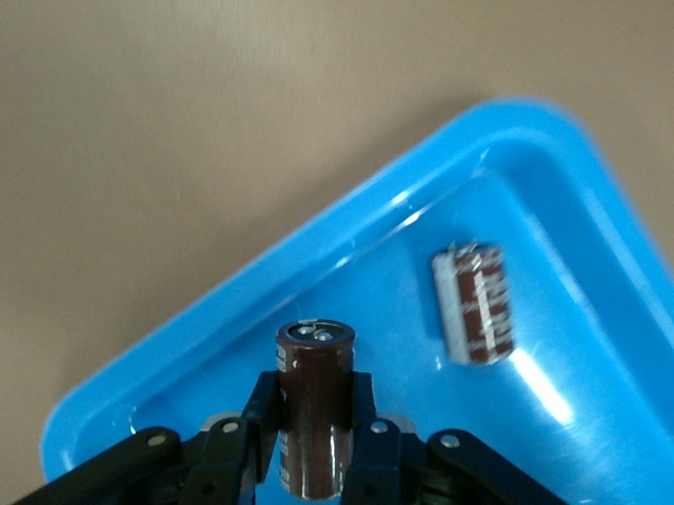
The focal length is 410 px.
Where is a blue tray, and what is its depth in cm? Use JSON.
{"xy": [576, 409], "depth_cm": 19.8}
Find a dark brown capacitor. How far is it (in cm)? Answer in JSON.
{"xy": [467, 273], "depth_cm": 16.1}
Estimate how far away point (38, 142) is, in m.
0.185
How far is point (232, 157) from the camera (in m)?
0.186
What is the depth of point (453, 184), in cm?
17.9
